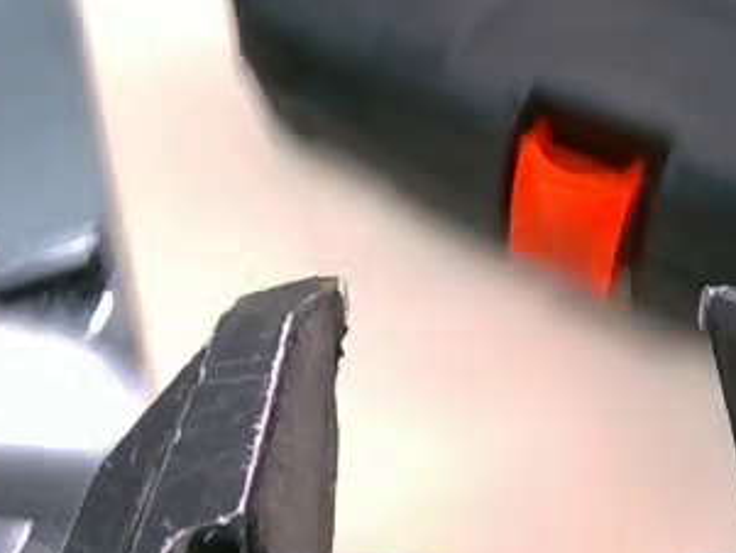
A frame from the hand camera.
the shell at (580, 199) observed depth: 209 millimeters
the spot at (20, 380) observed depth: 476 millimeters
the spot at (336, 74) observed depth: 252 millimeters
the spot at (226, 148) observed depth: 297 millimeters
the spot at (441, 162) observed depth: 242 millimeters
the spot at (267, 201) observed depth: 283 millimeters
